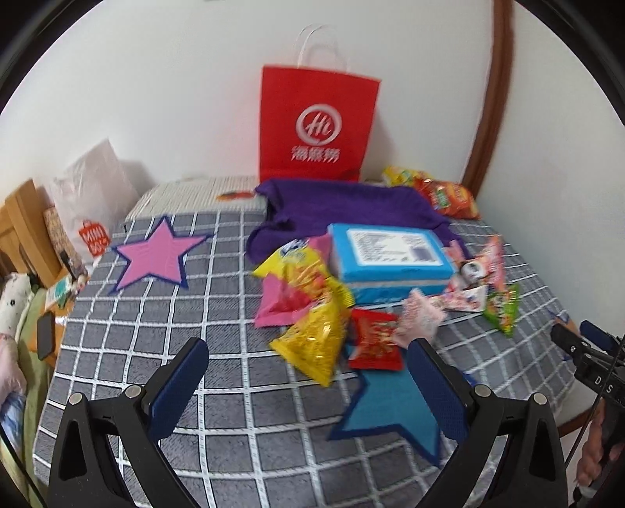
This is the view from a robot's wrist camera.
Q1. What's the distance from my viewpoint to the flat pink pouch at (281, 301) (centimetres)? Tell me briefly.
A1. Around 24.0 cm.

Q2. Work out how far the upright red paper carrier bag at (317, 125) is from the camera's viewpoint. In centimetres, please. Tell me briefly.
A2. 40.0 cm, roughly.

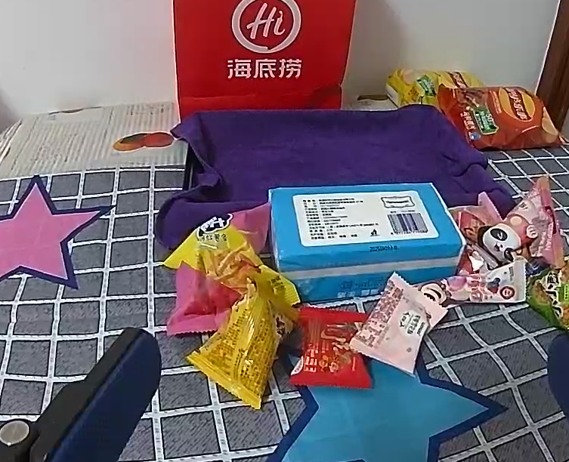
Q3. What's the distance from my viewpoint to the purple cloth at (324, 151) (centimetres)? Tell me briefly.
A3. Around 56.8 cm.

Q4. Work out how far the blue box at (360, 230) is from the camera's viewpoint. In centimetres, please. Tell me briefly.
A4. 36.9 cm, roughly.

